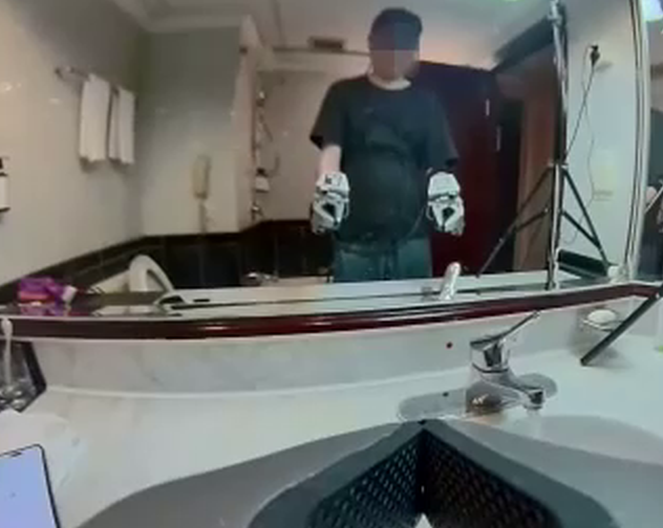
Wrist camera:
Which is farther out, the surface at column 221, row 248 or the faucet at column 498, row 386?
The surface at column 221, row 248
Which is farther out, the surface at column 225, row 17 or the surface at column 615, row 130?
The surface at column 225, row 17
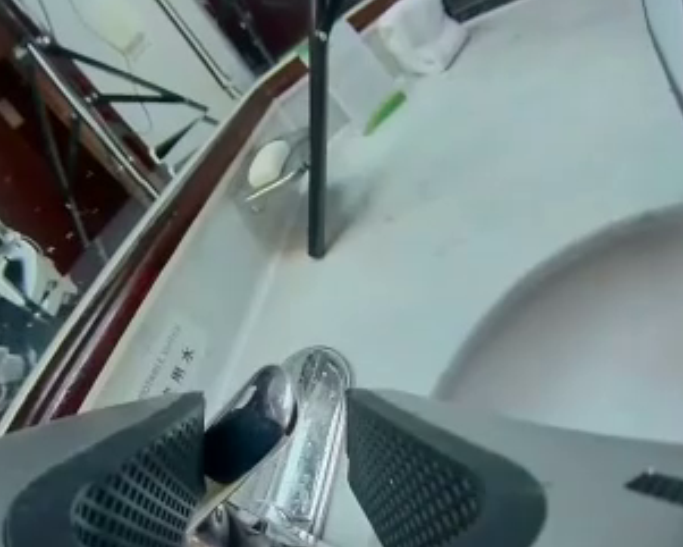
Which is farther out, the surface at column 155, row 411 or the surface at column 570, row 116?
The surface at column 570, row 116
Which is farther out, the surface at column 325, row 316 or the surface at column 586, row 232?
The surface at column 325, row 316
